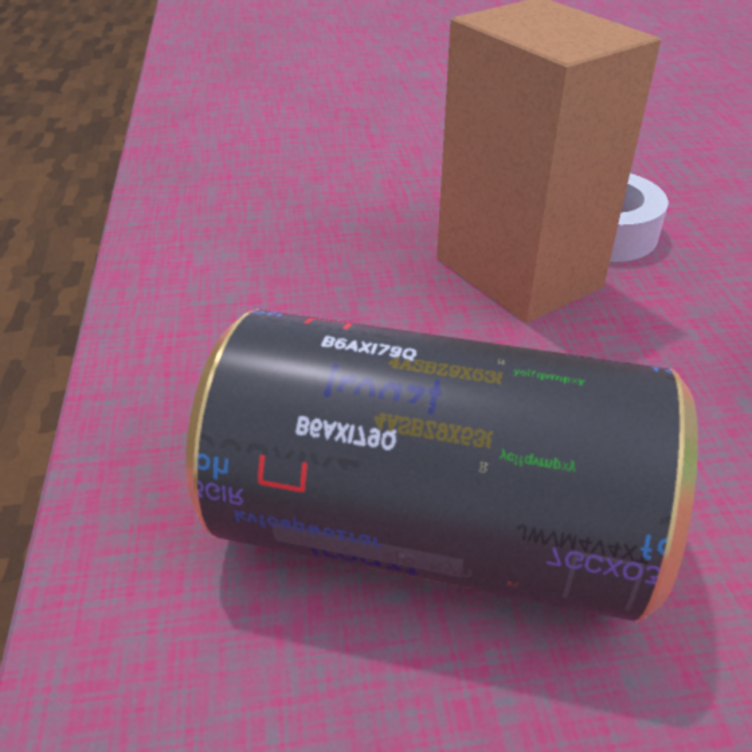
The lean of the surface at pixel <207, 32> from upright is 90 degrees.
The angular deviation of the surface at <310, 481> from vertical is 28 degrees.
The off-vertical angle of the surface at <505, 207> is 0 degrees.
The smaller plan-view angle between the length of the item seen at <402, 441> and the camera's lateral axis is 13 degrees.
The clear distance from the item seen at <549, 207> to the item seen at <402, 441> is 7.6 centimeters.
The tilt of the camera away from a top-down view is 49 degrees.
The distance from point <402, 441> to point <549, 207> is 13.5 centimeters.
